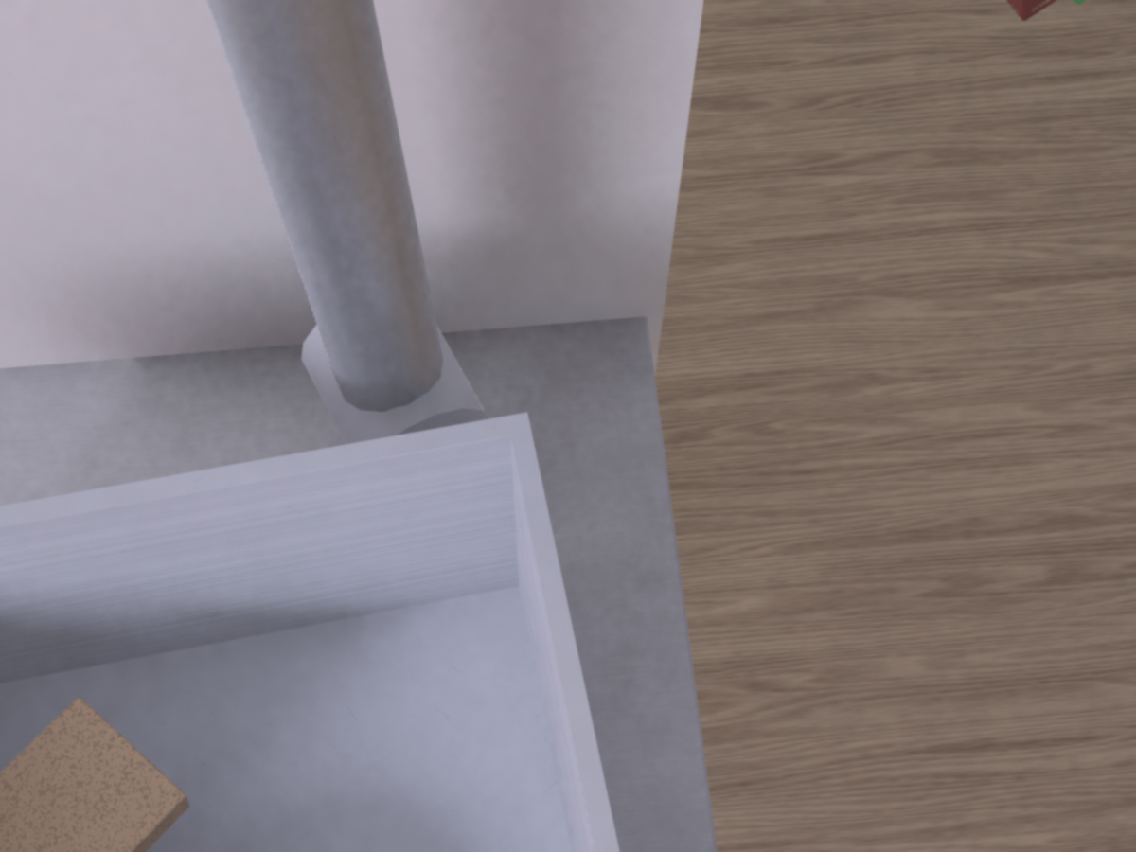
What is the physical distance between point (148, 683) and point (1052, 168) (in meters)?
1.612

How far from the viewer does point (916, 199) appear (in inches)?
85.21

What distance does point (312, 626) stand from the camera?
0.949 meters

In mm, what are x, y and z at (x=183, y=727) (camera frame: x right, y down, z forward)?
(-217, 170, 923)

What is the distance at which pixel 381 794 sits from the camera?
909 millimetres

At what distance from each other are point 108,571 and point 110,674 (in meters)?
0.144

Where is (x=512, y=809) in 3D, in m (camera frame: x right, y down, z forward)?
(-0.031, 0.213, 0.906)

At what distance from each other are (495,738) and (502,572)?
0.094m

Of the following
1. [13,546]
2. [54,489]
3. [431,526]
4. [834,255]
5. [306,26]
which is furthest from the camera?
[834,255]

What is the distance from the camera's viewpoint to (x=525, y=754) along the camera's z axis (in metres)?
0.918

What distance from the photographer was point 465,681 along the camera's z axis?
3.070 ft

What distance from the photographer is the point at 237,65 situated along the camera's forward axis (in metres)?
0.581

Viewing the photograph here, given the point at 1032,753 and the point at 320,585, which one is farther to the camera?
the point at 1032,753

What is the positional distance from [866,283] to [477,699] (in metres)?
1.303

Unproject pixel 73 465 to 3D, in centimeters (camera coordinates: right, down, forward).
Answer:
(-30.1, 2.4, 99.3)

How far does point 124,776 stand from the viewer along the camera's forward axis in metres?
0.803

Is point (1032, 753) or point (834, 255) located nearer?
point (1032, 753)

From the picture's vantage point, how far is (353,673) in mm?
937

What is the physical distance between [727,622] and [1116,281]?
0.697 metres

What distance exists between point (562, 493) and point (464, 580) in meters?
0.092

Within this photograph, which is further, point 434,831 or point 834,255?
point 834,255

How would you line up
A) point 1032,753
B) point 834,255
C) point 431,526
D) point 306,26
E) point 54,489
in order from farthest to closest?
point 834,255 > point 1032,753 > point 54,489 > point 431,526 > point 306,26

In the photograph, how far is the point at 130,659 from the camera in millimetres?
939
